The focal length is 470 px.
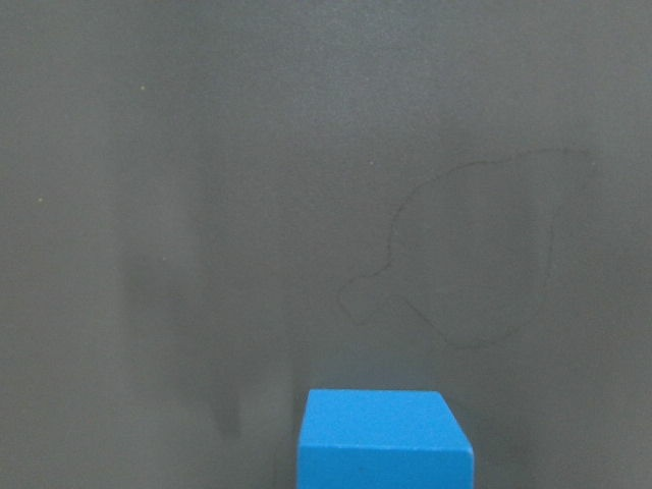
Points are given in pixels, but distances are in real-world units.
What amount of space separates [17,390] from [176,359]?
0.217 feet

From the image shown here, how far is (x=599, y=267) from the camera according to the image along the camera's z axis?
18.1 centimetres

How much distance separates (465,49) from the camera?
18.0 centimetres

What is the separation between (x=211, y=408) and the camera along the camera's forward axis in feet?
0.611

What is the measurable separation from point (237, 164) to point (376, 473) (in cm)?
11.9

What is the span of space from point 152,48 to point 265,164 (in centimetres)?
6.3

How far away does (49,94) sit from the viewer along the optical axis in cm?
18.4

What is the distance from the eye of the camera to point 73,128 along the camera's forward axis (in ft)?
0.605

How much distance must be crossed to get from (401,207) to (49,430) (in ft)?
0.547

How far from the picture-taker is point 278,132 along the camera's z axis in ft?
0.600

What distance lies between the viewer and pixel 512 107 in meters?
0.180

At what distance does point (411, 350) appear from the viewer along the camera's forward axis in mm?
184

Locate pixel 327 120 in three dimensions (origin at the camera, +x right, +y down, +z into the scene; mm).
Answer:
(1, -47, 182)

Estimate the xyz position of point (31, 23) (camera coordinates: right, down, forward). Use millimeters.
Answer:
(-116, -86, 184)

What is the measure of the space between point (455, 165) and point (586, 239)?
5.8 cm

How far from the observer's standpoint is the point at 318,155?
183 millimetres

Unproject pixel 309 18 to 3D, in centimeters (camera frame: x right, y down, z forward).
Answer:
(-0.7, -8.6, 18.1)

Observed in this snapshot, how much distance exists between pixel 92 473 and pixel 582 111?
240 millimetres
